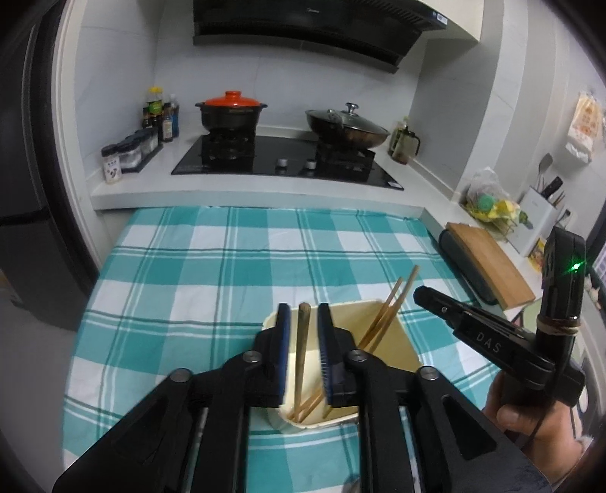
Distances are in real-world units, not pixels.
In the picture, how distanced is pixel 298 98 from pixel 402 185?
23.55 inches

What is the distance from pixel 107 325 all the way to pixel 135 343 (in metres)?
0.073

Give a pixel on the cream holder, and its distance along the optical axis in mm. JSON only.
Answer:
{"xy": [394, 334], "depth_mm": 251}

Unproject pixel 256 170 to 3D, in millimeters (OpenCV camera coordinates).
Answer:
(-130, -235, 643)

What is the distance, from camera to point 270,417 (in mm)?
225

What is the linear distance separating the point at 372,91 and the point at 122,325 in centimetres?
125.2

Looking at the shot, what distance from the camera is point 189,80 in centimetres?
73.0

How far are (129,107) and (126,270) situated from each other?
634mm

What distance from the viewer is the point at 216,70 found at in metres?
0.732

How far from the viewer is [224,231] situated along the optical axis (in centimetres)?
50.9

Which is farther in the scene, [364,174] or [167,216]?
[364,174]

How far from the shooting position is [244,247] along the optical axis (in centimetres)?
48.3

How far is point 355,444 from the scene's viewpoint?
0.757ft

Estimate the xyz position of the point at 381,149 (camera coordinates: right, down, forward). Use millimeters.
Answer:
(428, -540, 1111)

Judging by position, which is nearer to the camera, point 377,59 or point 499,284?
point 499,284

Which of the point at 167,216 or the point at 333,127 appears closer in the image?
the point at 167,216

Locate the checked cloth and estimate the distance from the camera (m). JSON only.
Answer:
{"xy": [212, 273], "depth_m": 0.417}

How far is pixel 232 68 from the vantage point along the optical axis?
741 mm

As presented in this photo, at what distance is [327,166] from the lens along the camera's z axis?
0.757 m
